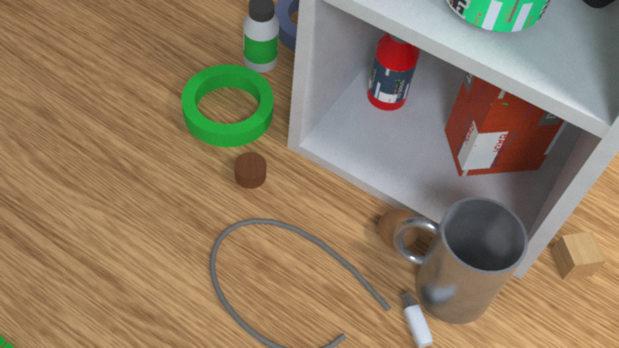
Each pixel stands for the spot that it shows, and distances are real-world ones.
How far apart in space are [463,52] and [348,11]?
106 mm

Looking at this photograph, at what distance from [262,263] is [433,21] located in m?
0.301

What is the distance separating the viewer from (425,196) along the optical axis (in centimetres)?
75.7

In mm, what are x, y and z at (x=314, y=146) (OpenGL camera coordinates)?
(6, 31, -783)

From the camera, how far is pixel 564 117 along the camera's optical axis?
542mm

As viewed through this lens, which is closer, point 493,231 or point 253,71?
point 493,231

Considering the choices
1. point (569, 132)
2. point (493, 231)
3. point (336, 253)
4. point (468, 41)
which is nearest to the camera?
point (468, 41)

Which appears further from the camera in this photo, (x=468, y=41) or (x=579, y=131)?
(x=579, y=131)

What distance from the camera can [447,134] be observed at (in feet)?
2.628

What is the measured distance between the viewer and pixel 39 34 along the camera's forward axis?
0.868m

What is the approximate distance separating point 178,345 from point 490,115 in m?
0.378

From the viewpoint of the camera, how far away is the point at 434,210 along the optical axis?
29.44 inches

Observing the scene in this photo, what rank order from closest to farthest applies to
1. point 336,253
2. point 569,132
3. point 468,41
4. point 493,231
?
point 468,41
point 493,231
point 336,253
point 569,132

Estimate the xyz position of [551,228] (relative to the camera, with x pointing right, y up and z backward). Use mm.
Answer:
(225, -50, -642)

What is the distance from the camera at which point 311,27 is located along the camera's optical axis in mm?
632

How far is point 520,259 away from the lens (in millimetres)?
608

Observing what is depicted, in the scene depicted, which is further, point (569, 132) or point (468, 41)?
point (569, 132)

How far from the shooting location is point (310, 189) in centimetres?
76.9

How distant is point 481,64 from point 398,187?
0.776 feet

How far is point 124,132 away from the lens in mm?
793

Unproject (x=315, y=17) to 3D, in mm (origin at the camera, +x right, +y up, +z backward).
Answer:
(5, 142, -627)

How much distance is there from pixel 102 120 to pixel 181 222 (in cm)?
16.8

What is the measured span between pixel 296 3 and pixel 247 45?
124 millimetres
